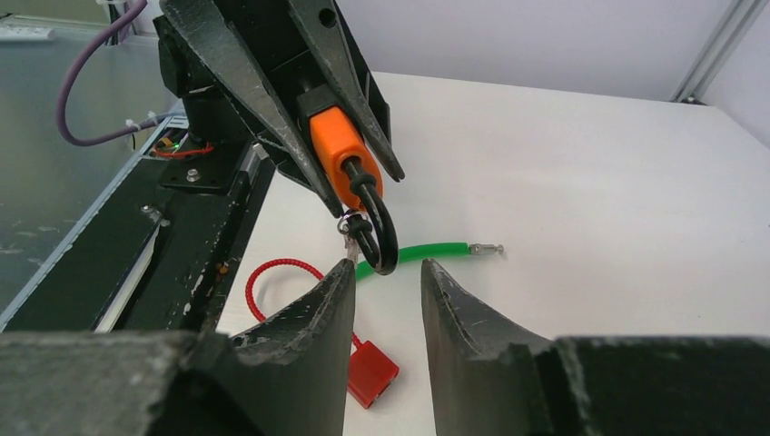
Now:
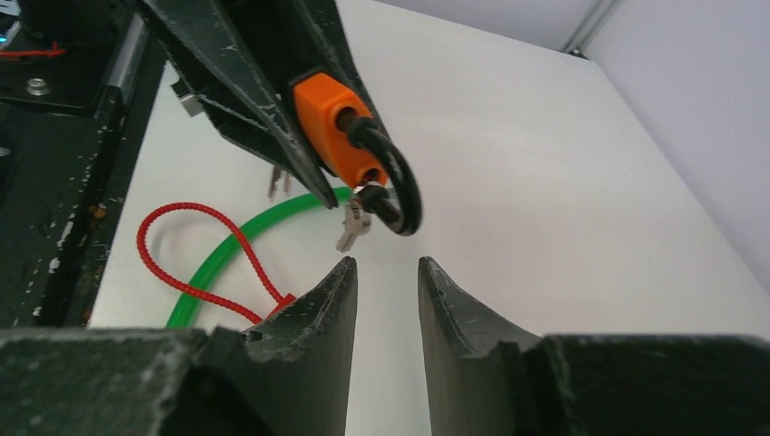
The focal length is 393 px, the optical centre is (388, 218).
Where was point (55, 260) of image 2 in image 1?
[188, 304]
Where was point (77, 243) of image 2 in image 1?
[205, 293]
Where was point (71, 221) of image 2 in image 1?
[202, 274]
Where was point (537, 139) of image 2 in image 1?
[641, 191]
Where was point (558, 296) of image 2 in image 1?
hidden
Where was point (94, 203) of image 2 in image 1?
[221, 261]
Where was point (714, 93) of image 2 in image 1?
out of view
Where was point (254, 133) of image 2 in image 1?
moved
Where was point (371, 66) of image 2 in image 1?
[458, 136]
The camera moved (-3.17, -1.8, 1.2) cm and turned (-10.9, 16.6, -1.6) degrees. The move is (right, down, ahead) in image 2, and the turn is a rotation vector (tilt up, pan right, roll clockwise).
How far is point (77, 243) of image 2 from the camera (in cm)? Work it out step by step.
Same point in image 1: (205, 293)
Lens distortion: small
Without the rotation = (205, 293) rotated by (10.9, -16.6, 1.6) degrees = (44, 217)
Parallax in x = 44 - 77 = -33 px
Pixels from centre = 44 - 388 = -344 px
Depth = (focal length · move right - pixels from centre · move ahead) / parallax = (393 · (-3.17) - (-344) · 1.2) / (-33) = (-1245.81 - (-412.8)) / (-33) = -833.01 / (-33) = 25.2 cm
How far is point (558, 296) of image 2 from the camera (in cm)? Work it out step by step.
Same point in image 1: hidden, so can't triangulate
Depth ≈ 36.8 cm
